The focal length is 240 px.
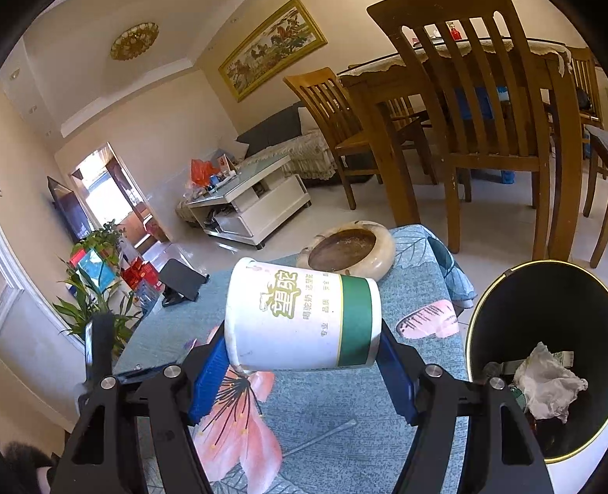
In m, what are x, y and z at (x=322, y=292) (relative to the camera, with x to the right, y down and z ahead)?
(0.008, 0.019, 0.100)

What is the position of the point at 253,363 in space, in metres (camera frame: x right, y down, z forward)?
(-0.022, 0.050, 0.093)

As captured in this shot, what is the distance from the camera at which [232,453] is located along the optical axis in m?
0.160

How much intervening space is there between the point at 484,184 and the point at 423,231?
1.192m

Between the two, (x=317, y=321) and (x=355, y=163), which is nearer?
(x=317, y=321)

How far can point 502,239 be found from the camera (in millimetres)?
736

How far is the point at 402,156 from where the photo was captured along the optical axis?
0.863m

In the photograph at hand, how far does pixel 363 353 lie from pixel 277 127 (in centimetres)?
312.0

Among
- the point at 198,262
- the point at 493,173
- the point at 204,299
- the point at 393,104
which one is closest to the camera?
the point at 204,299

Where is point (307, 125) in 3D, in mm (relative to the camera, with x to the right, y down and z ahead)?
(35, -1297, 2311)

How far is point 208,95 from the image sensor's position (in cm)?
320.3

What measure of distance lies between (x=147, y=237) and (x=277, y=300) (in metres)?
5.178

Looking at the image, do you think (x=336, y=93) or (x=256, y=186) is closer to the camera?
(x=336, y=93)

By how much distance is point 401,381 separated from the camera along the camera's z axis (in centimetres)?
7.0

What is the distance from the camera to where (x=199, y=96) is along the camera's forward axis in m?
3.108

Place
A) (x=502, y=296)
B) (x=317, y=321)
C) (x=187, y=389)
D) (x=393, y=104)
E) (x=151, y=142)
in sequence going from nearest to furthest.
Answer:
(x=187, y=389), (x=317, y=321), (x=502, y=296), (x=393, y=104), (x=151, y=142)

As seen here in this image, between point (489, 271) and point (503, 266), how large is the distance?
0.067 m

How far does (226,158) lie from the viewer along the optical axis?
2.006 m

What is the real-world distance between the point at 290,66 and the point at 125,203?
178.57 inches

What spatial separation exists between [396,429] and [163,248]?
13.087 feet

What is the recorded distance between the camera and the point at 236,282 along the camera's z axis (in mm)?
96

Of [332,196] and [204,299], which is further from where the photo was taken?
[332,196]

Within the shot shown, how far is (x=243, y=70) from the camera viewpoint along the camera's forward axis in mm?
2626
